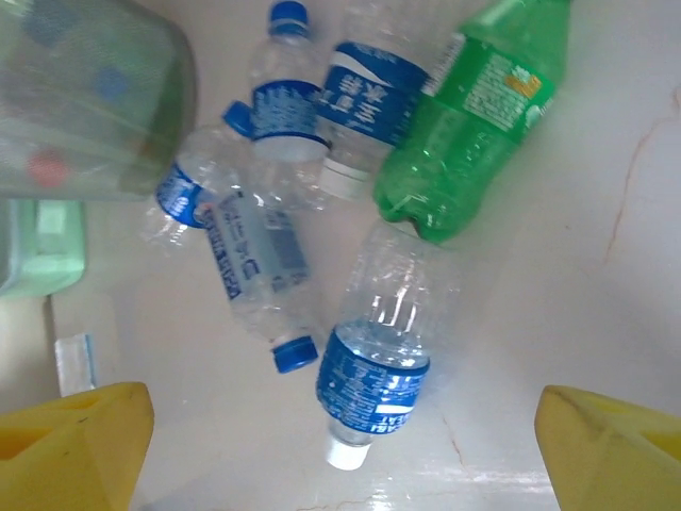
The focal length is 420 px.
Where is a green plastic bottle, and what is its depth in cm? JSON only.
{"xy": [493, 85], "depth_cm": 19.4}
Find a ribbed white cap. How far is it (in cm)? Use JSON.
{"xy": [346, 457], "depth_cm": 26.8}
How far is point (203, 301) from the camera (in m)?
0.431
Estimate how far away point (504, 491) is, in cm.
24.7
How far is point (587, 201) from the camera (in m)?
0.219
